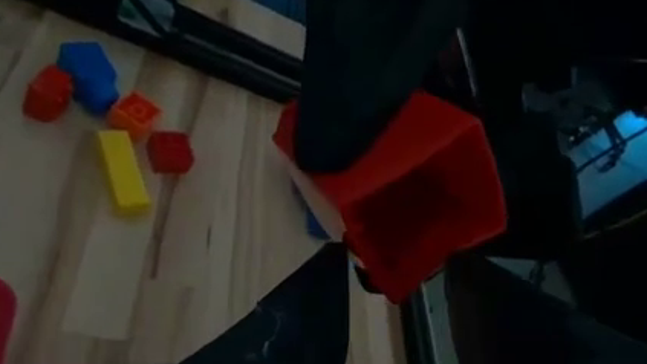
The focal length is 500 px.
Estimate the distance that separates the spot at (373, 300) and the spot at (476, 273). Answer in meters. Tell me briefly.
A string stretched from the spot at (373, 300) to the spot at (476, 273) would measure 0.413 meters.

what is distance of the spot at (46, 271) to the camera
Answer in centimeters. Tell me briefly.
Along the camera's viewing axis, the spot at (46, 271) is 35.2 centimeters out.

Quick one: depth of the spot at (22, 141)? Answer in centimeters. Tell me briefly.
The spot at (22, 141) is at a depth of 40.1 centimeters.

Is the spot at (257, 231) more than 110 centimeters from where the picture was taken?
No.

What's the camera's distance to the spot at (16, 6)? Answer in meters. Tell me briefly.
The distance from the camera to the spot at (16, 6) is 0.477 meters.

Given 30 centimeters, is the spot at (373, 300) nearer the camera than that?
No.

